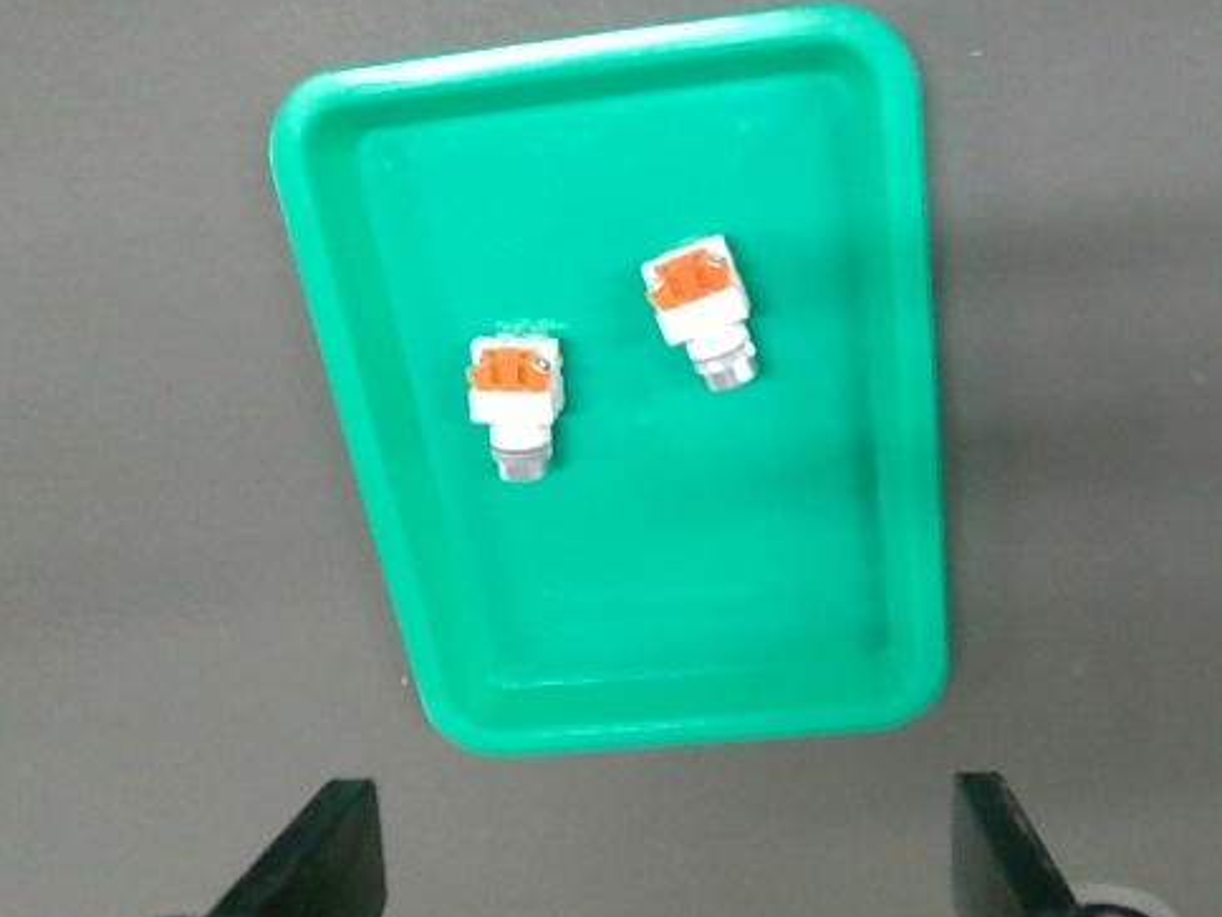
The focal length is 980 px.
the green tray at pixel 720,562 real width	26.2 cm
